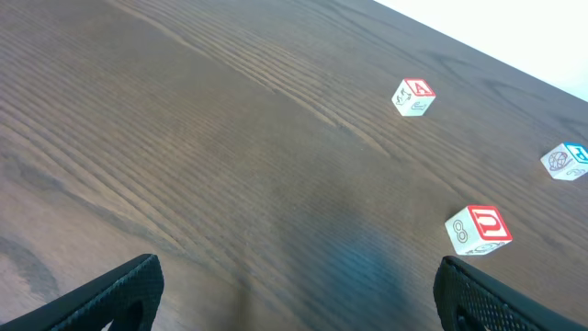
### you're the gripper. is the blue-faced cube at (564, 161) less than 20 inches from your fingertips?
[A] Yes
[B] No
[A]

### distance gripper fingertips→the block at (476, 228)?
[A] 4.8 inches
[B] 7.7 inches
[B]

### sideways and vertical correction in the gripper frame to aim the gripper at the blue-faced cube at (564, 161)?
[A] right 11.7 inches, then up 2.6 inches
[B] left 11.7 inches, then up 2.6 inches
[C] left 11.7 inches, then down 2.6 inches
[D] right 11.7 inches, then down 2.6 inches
[D]

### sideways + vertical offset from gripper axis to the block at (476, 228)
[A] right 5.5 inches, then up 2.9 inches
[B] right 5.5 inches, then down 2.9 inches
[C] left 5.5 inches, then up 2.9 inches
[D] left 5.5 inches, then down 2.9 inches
[B]

